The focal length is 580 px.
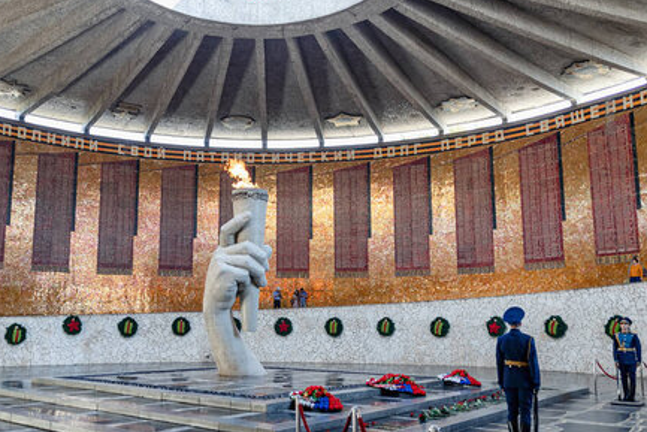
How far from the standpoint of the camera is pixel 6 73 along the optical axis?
49.3 ft

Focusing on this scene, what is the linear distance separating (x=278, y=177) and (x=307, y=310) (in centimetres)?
494

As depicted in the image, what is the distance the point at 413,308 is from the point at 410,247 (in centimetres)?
220

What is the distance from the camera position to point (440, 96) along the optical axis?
61.6ft

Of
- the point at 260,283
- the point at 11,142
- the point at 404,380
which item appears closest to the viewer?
the point at 404,380

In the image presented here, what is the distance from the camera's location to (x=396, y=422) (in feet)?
23.0

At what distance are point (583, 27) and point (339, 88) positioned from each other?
6.96m

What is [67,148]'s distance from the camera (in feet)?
59.8

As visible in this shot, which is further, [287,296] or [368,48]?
[287,296]

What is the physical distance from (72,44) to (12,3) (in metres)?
2.47

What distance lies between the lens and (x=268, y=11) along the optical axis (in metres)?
14.9

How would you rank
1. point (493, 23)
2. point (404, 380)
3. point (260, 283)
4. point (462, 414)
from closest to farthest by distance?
point (462, 414), point (404, 380), point (260, 283), point (493, 23)

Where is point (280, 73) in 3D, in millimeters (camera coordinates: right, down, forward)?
(-1362, -4371, 18042)

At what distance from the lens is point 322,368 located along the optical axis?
1497cm

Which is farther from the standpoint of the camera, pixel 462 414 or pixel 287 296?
pixel 287 296

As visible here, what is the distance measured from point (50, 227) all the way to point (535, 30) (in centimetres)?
1462

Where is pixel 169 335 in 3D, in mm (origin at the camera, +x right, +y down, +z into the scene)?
(-5048, 3919, 18487)

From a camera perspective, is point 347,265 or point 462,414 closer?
point 462,414

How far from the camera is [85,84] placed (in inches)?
679

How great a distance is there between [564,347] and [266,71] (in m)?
11.4

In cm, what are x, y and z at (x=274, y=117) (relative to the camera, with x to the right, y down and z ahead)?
(-174, -342, 2026)

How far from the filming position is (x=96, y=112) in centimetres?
1771

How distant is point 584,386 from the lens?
11.0 meters
